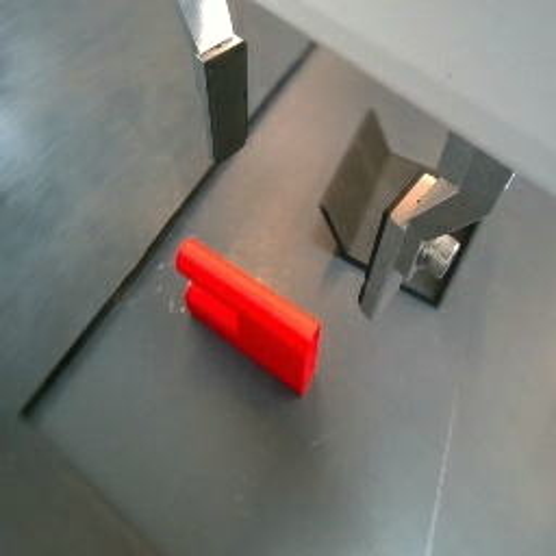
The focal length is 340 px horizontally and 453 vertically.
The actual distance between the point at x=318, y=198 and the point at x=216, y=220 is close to 9.8 centimeters.
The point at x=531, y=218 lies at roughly 31.0 centimeters from the camera.
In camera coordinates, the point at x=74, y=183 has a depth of 25.6 centimeters.
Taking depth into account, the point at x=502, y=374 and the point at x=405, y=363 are 6.8 centimeters apart.
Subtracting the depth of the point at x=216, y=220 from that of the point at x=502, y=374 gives -7.4 centimeters.
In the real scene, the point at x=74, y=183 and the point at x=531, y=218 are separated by 39.3 centimeters, point to point.
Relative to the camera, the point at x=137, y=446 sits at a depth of 21.9 centimeters.
